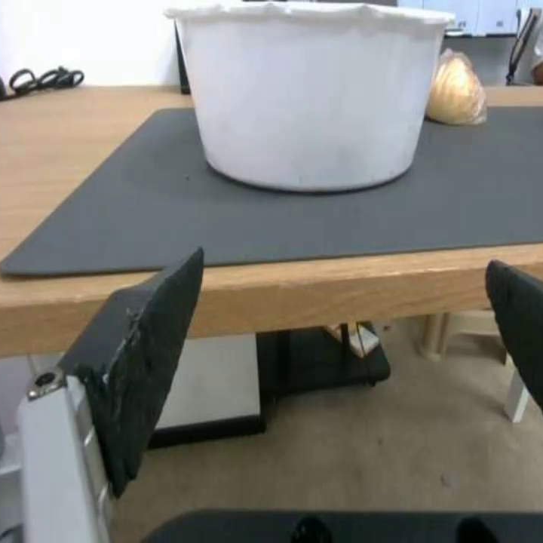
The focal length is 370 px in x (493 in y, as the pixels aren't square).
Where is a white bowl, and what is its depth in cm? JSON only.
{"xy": [311, 91], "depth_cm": 24.6}
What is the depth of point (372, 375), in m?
1.233
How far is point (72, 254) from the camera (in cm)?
21.6
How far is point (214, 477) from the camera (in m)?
1.012
